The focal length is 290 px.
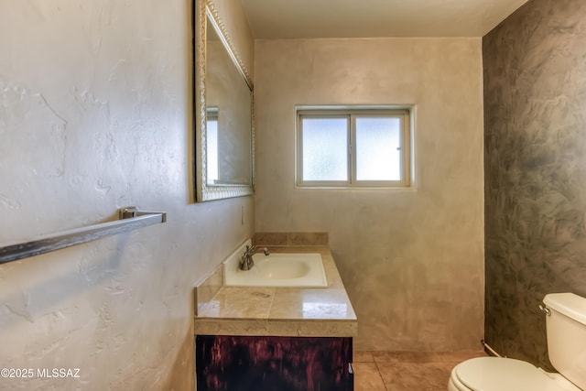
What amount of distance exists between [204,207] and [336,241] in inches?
51.4

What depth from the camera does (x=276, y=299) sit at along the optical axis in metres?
1.22

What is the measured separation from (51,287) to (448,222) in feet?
7.69

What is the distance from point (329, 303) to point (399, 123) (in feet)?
5.62

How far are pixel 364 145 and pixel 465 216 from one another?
94 cm

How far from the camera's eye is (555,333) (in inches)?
55.6

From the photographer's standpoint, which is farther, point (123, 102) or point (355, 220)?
point (355, 220)

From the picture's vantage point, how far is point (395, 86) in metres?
2.21

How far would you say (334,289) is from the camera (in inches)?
52.1

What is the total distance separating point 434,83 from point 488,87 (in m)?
0.38

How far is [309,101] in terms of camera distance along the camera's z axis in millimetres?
2221

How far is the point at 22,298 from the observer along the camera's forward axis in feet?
1.35

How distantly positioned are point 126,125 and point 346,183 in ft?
6.15

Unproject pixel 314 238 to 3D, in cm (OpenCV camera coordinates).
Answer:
(17, 33, 223)

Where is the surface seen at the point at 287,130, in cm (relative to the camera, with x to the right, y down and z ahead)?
(-4, -50, 223)

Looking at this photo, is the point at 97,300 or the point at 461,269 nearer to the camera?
the point at 97,300

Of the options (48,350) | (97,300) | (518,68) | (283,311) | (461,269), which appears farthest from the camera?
(461,269)

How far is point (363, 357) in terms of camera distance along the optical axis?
2.15m

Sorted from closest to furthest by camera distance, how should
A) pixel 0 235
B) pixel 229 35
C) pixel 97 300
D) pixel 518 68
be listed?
pixel 0 235 → pixel 97 300 → pixel 229 35 → pixel 518 68

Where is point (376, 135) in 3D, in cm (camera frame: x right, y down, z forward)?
(68, -49, 235)

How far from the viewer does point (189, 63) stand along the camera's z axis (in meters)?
1.01

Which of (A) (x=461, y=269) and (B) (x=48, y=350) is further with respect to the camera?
(A) (x=461, y=269)

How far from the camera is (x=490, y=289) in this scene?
7.00 ft
